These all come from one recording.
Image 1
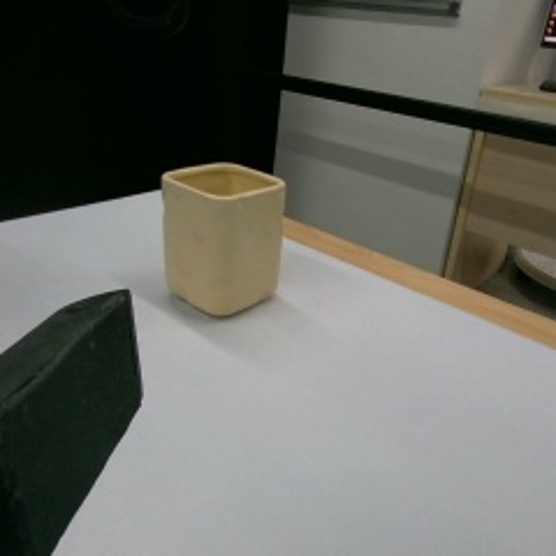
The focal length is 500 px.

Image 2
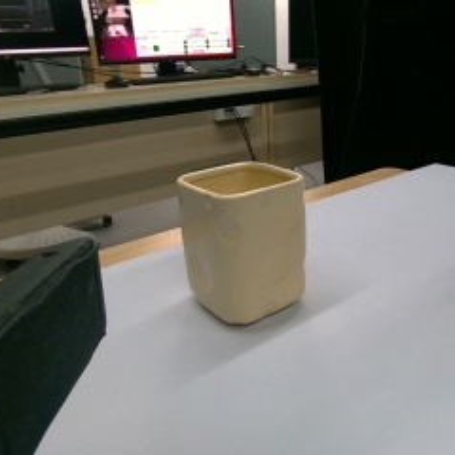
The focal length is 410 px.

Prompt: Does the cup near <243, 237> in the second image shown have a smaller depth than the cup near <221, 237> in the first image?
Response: yes

